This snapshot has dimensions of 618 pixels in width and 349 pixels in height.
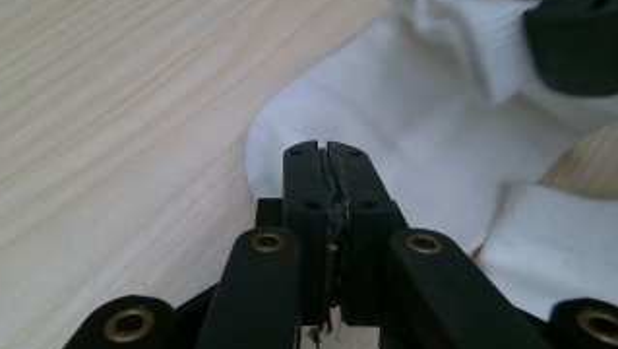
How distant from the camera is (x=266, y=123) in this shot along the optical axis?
0.143 m

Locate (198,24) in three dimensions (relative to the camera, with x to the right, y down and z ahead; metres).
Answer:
(-0.045, -0.061, 0.165)

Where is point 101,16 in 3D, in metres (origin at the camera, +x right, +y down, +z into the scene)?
(-0.085, -0.065, 0.164)

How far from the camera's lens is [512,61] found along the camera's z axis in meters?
0.087

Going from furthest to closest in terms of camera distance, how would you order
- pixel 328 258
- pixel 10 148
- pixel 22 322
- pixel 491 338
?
pixel 10 148, pixel 22 322, pixel 328 258, pixel 491 338

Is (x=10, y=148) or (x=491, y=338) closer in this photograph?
(x=491, y=338)

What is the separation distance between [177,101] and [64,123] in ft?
0.130

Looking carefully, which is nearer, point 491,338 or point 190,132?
point 491,338

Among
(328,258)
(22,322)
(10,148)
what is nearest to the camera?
(328,258)

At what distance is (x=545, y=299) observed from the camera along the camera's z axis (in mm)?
110

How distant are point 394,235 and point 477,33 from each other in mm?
45

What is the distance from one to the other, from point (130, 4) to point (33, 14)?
1.55 inches

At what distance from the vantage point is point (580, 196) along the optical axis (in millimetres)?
139

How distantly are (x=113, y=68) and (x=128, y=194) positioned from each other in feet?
0.176

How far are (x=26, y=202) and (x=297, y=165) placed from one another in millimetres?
96

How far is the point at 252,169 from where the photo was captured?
0.136 meters

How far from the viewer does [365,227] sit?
75 millimetres

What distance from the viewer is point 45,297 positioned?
0.116m

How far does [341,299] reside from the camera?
0.080m

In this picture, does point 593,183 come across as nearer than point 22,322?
No

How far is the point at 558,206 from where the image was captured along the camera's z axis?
0.447 feet

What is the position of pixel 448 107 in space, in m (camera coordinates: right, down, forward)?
(0.047, -0.023, 0.145)
